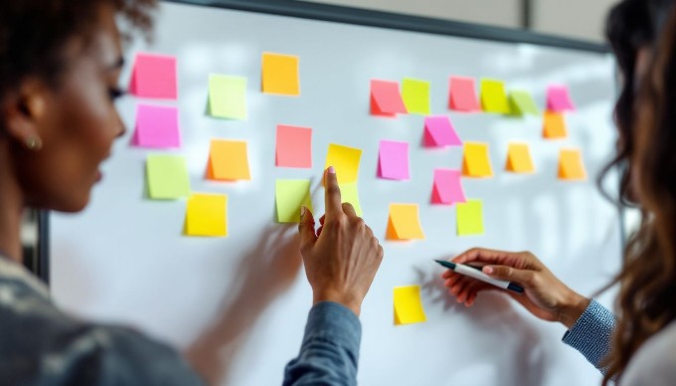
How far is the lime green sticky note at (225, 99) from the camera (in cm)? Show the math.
Edges: (227, 75), (227, 119)
Physical size ≈ 6.4 cm
Size in the image = 119 - 75 = 44 px
Focal length ≈ 630 px
Distance from the camera = focal length × physical size / size in the image = 630 × 6.4 / 44 = 91.6 cm
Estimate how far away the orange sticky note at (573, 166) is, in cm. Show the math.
Edges: (571, 148), (571, 180)
Physical size ≈ 6.3 cm
Size in the image = 180 - 148 = 32 px
Distance from the camera = focal length × physical size / size in the image = 630 × 6.3 / 32 = 124.0 cm
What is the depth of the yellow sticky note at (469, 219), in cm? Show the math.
Edges: (469, 199), (469, 235)
Physical size ≈ 6.4 cm
Size in the image = 235 - 199 = 36 px
Distance from the camera = focal length × physical size / size in the image = 630 × 6.4 / 36 = 112.0 cm
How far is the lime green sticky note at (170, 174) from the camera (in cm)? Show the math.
Edges: (168, 154), (168, 199)
Physical size ≈ 6.2 cm
Size in the image = 199 - 154 = 45 px
Distance from the camera = focal length × physical size / size in the image = 630 × 6.2 / 45 = 86.8 cm
